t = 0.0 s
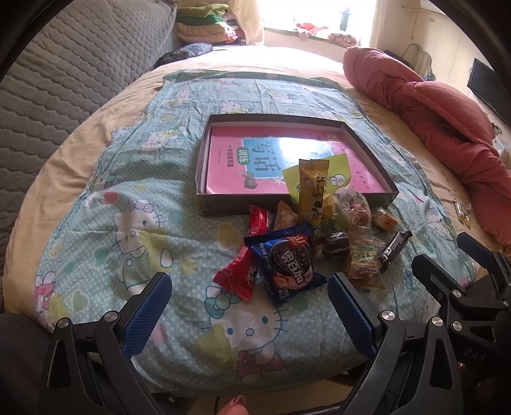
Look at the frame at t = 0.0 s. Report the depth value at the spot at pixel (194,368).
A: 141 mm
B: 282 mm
A
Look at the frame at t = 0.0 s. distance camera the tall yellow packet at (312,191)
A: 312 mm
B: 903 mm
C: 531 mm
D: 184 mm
D
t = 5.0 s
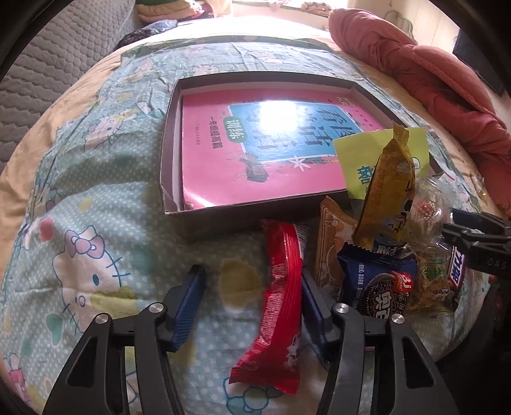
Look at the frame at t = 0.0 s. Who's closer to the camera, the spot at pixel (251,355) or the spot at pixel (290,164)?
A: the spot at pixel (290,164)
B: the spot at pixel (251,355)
B
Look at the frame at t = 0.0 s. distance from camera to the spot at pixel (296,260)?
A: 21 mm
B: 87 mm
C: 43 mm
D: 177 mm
D
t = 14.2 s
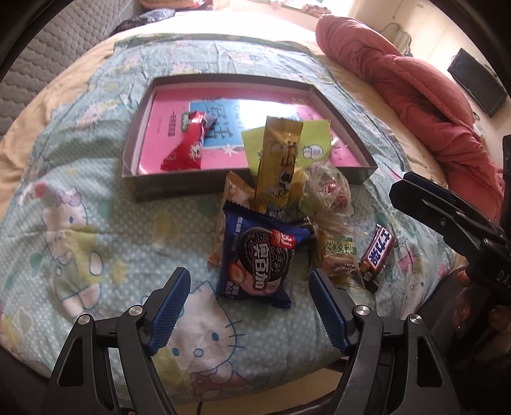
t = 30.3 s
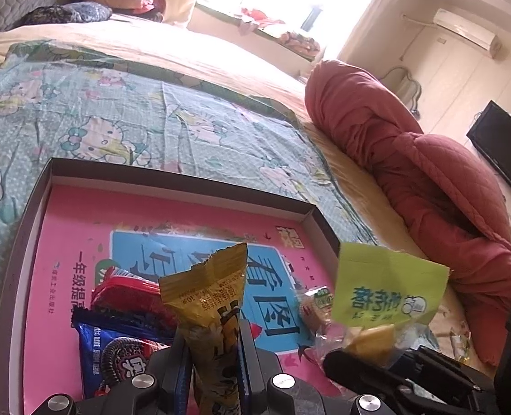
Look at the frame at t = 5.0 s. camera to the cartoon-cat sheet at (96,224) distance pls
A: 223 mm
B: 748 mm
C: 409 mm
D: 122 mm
D
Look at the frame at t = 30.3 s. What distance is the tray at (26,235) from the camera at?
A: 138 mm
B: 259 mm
A
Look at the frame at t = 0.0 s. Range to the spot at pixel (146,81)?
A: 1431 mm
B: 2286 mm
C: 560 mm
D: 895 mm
C
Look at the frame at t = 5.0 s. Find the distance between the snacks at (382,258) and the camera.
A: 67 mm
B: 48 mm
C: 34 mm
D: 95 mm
D
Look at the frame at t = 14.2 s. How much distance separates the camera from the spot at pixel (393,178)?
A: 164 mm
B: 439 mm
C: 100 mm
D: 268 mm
D
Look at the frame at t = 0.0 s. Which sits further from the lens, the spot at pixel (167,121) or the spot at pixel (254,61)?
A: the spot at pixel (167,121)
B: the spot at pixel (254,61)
B
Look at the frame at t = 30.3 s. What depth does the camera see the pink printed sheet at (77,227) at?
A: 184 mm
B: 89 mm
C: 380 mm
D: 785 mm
A
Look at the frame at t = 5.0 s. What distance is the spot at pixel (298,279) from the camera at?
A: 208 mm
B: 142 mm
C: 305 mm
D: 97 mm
D
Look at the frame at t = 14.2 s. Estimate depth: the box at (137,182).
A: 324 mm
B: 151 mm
B
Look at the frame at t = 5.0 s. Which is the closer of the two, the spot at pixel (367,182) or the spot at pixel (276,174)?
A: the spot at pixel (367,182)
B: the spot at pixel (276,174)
A
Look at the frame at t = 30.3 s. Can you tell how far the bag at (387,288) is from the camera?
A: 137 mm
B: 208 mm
A
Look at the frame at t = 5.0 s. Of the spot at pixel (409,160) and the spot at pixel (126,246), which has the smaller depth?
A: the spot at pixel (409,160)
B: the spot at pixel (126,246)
A
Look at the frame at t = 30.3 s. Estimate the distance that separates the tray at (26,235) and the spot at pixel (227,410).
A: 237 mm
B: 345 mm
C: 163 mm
C
